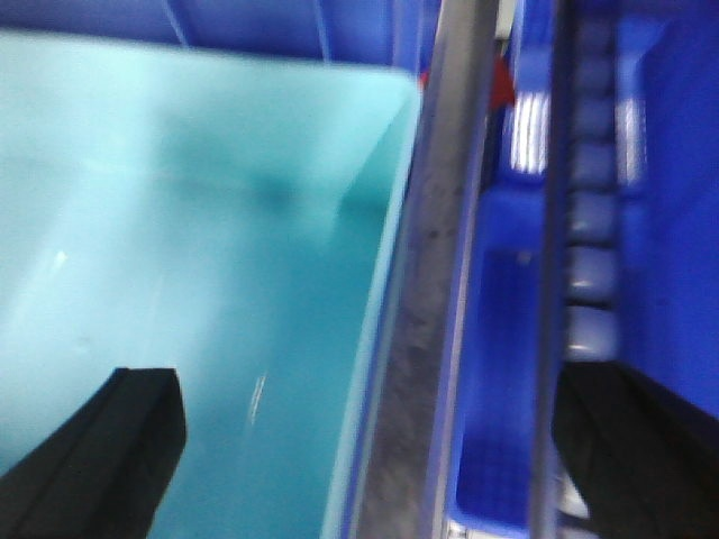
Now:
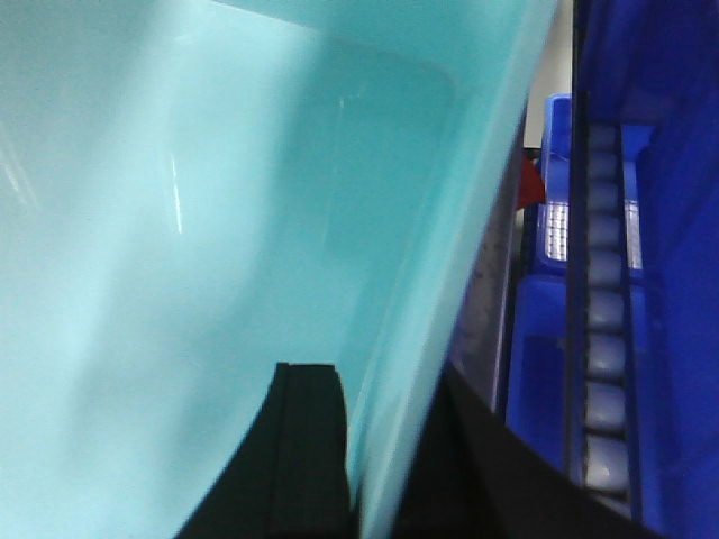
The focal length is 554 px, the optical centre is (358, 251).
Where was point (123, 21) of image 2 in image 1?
out of view
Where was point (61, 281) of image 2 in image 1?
out of view
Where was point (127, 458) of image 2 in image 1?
out of view
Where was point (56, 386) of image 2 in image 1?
out of view
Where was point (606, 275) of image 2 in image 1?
[594, 225]
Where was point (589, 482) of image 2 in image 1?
[561, 503]
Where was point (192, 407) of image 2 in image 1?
out of view
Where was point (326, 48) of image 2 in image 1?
out of view
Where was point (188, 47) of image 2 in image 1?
out of view
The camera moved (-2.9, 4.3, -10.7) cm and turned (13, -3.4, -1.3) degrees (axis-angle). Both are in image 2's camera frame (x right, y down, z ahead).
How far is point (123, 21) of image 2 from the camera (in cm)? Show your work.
Same point in image 1: out of view, so can't triangulate
Depth ~ 19.4 cm
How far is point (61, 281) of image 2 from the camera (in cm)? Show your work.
Same point in image 1: out of view, so can't triangulate
Depth ~ 19.6 cm
